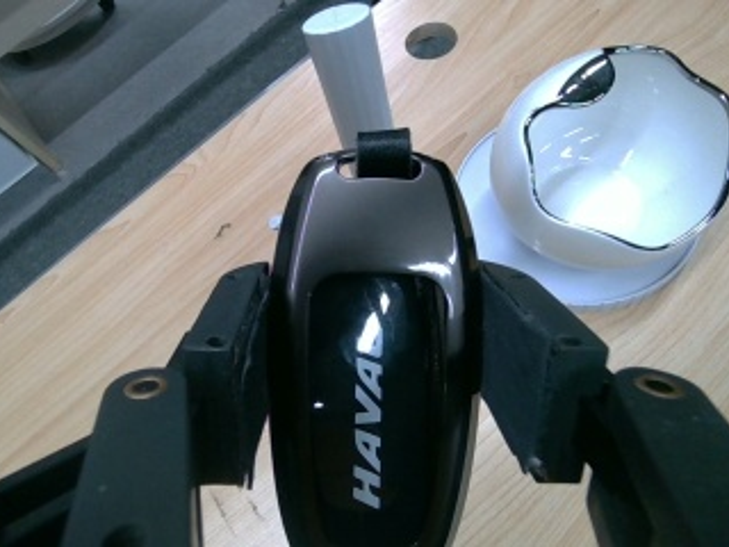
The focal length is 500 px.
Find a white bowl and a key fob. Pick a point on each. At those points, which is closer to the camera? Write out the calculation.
White bowl: pixel (613, 144), depth ≈ 34.2 cm
Key fob: pixel (372, 308), depth ≈ 9.1 cm
Comparison: 9.1 < 34.2
Answer: key fob
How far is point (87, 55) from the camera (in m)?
1.579
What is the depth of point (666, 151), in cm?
32.6
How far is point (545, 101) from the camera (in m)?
0.282
